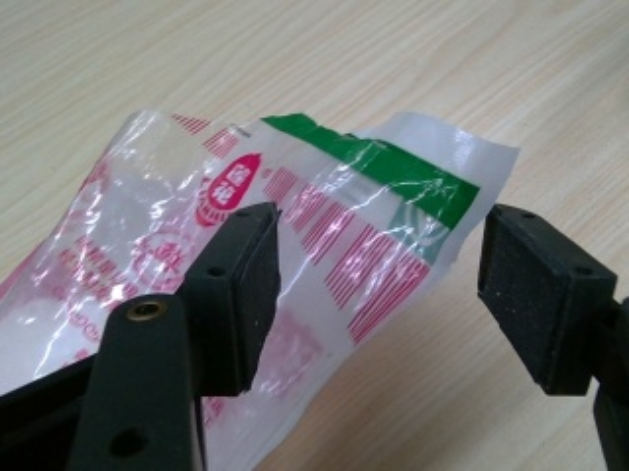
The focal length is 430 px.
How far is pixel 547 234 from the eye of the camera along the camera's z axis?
0.084 meters

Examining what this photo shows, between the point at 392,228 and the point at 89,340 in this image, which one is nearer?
the point at 392,228

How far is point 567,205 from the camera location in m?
0.167

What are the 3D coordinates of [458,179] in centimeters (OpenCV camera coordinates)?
(3.5, -1.4, 10.1)

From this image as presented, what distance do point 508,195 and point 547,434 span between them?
0.094 m

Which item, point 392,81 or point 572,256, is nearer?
point 572,256

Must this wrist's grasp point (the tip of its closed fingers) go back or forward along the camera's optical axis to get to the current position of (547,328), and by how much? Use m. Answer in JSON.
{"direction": "back", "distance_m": 0.031}

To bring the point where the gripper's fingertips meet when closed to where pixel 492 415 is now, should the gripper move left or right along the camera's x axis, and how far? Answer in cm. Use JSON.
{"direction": "right", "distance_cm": 4.6}

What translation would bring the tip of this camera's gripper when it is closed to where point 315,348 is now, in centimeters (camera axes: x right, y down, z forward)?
(-1.4, 3.3, 0.1)

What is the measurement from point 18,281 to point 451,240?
5.09 inches

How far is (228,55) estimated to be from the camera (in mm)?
265

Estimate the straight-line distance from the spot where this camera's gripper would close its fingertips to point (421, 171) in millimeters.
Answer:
17

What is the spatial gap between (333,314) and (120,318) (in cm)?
5.1

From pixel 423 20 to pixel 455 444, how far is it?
21.9cm

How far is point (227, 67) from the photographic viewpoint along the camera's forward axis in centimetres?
26.1

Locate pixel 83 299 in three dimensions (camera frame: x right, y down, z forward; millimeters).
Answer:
(-68, 19, 133)

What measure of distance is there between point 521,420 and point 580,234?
0.076 m

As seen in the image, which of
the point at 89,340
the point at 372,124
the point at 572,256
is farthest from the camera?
the point at 372,124

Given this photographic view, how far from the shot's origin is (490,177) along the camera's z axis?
94mm

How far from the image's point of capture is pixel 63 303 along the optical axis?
13.2 centimetres

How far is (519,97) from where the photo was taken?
19.8cm

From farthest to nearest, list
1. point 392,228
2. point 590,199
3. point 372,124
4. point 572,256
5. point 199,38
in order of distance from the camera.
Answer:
point 199,38 → point 372,124 → point 590,199 → point 392,228 → point 572,256

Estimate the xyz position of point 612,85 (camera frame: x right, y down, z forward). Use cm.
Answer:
(14.1, -7.1, 18.8)

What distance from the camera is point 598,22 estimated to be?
8.20 inches

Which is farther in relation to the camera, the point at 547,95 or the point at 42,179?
the point at 42,179

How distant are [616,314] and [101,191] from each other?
0.142 m

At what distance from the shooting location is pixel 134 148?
0.146 metres
